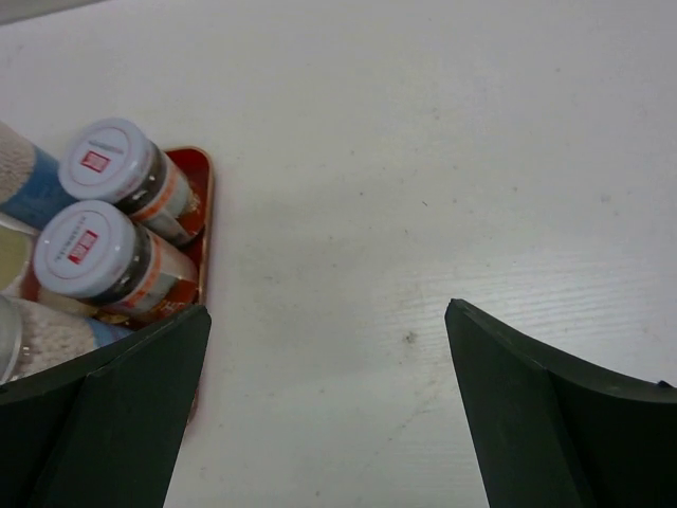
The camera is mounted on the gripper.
How far off is the red tray at (203, 202) from whoever took this picture? Give it in inches.
13.5 in
Camera distance of point (365, 194)? Give it in inches.
13.2 in
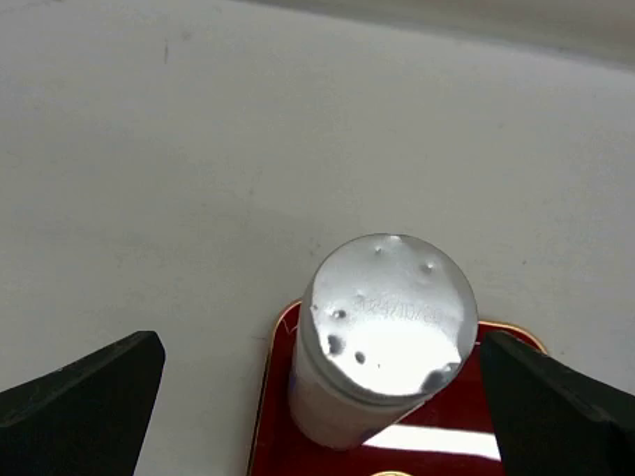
How far off is point (286, 419) from whoever took this picture? Give it in inches.
11.6 in
Camera distance of the dented silver cap at (391, 316)? Give it in inches.
6.8 in
